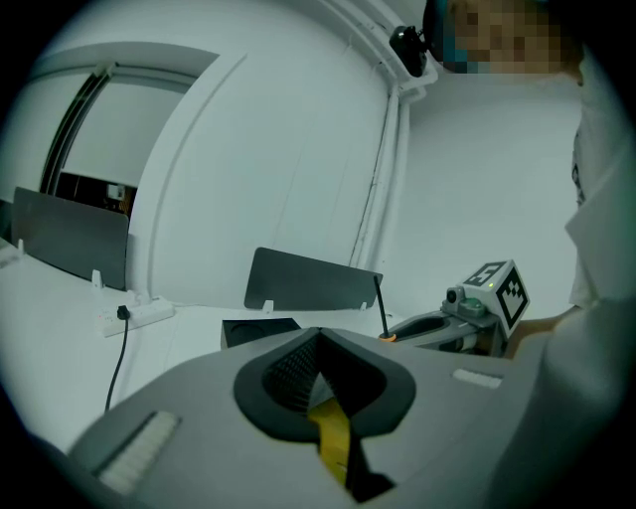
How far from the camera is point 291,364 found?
6.7 cm

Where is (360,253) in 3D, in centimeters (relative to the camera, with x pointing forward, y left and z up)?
(88.0, -25.0, 0.4)

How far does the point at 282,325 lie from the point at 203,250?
40.2 cm

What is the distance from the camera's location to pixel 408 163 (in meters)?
1.041

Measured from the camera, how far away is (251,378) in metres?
0.044

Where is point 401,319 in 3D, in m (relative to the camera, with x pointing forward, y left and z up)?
(0.876, -0.553, -0.439)

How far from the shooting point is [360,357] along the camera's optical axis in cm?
6.1

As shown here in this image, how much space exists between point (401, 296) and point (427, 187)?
829 millimetres

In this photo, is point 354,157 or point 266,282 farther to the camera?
point 354,157

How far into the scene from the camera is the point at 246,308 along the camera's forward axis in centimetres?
51.0

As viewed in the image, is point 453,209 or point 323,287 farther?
point 453,209

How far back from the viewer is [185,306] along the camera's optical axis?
0.385 m

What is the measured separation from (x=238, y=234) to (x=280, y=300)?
0.311 meters

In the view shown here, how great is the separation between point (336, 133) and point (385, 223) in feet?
2.227

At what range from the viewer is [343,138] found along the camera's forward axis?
2.422 feet

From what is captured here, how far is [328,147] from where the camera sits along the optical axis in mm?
696

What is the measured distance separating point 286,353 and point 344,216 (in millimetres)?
827

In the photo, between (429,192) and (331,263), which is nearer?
(331,263)

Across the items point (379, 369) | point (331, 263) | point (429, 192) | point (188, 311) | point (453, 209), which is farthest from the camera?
point (429, 192)

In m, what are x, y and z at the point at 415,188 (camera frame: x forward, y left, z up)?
(0.985, -0.749, 0.503)

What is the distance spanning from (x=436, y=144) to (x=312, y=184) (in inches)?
45.64

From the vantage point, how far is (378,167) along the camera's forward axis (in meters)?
0.902

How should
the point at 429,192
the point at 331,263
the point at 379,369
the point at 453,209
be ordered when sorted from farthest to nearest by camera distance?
the point at 429,192 → the point at 453,209 → the point at 331,263 → the point at 379,369
